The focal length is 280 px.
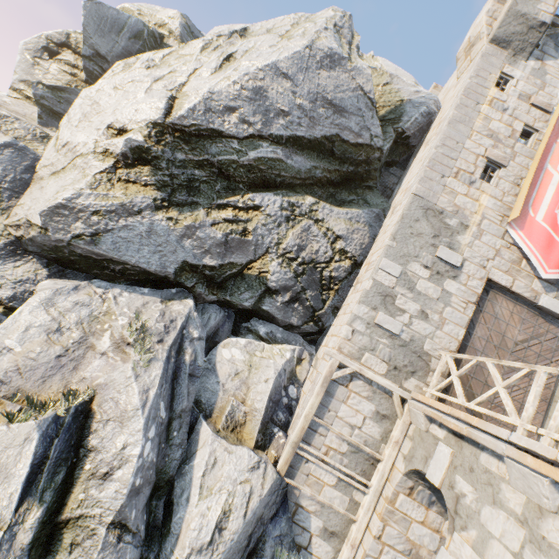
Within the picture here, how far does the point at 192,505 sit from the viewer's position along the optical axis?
5504 millimetres

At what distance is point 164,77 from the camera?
9070 mm

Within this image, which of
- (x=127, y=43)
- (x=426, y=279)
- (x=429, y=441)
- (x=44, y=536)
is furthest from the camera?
(x=127, y=43)

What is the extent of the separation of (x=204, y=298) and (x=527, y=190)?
1040 cm

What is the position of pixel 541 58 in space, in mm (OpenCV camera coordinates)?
(9008, -7625, 9625)

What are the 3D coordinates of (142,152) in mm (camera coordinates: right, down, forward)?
(-3649, -3392, 7461)

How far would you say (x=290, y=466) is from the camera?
6969 mm

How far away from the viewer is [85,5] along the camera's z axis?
1156 cm

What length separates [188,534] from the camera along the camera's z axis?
5.25 metres

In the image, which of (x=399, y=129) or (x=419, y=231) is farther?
(x=399, y=129)

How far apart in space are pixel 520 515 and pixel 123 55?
1908 cm

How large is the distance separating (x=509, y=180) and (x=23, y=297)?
1431 cm

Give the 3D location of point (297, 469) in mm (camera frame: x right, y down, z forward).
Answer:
(446, 4731, 6961)

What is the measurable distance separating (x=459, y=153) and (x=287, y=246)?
6137 millimetres

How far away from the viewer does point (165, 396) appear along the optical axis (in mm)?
6195

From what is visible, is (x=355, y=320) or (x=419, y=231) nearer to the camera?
(x=355, y=320)

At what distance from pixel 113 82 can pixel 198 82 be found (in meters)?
3.79

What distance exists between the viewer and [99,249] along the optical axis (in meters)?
7.14

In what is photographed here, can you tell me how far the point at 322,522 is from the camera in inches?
267

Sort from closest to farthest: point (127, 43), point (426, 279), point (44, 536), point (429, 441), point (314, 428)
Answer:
point (44, 536)
point (429, 441)
point (314, 428)
point (426, 279)
point (127, 43)

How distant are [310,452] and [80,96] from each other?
1341cm

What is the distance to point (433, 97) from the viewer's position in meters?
11.3
